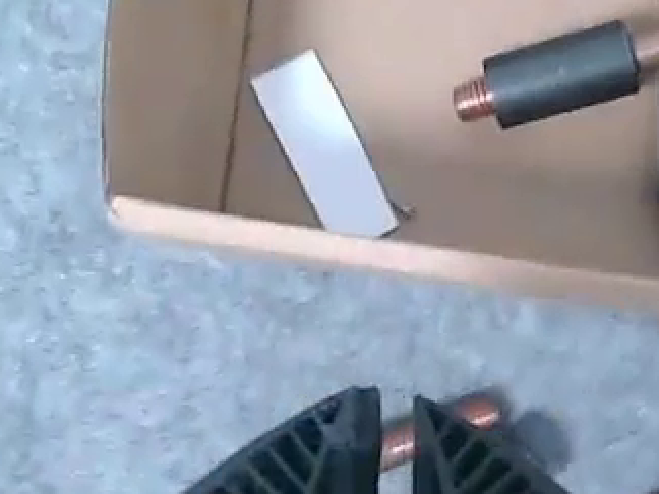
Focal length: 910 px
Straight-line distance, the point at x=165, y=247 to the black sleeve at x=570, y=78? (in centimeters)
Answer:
10.9 centimeters
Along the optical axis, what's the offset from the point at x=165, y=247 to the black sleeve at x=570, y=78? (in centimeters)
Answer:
-3.2 centimeters
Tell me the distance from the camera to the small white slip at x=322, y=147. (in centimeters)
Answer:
23.5 centimeters
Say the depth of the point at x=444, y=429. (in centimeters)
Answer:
12.1 centimeters
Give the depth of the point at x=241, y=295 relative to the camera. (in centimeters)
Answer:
23.7 centimeters
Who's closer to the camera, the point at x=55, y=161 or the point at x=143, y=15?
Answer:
the point at x=143, y=15
